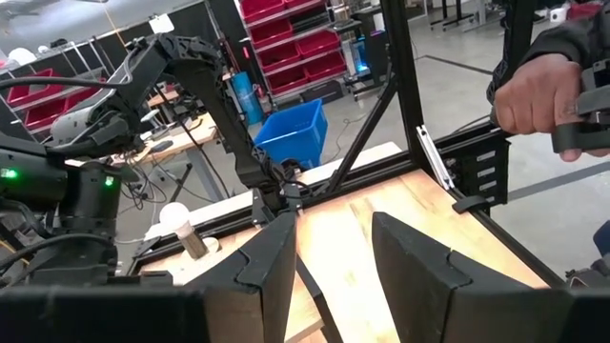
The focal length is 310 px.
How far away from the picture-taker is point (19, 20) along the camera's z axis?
12.539ft

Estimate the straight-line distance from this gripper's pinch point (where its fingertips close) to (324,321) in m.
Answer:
0.255

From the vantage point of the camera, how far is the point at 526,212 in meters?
1.632

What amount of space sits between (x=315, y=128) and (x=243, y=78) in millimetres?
2299

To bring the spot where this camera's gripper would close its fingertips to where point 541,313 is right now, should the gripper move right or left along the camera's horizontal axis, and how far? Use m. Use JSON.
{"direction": "right", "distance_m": 0.019}

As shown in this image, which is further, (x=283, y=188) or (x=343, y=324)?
(x=283, y=188)

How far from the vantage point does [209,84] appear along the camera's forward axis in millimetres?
554

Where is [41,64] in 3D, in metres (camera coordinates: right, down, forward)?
(-3.332, -1.378, 3.818)

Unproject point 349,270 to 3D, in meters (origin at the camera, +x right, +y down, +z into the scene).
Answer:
(0.074, 0.170, 0.547)

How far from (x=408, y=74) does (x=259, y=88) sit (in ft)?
12.115

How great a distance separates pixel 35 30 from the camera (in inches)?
152.69

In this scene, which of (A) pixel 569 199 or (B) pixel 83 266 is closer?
(B) pixel 83 266

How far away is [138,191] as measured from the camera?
317.3 cm

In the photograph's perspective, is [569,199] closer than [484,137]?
No

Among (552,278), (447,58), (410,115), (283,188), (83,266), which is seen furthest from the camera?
(447,58)

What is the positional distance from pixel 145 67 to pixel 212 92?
144mm

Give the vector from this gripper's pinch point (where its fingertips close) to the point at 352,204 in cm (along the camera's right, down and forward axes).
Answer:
(9.2, 5.0, 59.7)

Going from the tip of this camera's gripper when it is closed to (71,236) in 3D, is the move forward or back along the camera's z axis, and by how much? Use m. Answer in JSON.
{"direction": "forward", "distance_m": 0.183}

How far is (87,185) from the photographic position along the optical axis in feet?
1.053

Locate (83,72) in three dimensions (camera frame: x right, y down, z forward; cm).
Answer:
(-294.6, -133.3, 400.6)

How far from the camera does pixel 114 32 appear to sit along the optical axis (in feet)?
13.073

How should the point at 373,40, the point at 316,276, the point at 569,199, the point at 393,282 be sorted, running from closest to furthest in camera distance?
the point at 393,282, the point at 316,276, the point at 569,199, the point at 373,40

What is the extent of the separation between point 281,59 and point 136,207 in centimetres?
253.5

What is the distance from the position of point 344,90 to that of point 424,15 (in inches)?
109.50

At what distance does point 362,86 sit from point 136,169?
3.021m

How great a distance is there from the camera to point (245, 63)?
4.267 m

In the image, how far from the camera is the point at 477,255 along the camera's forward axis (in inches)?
19.09
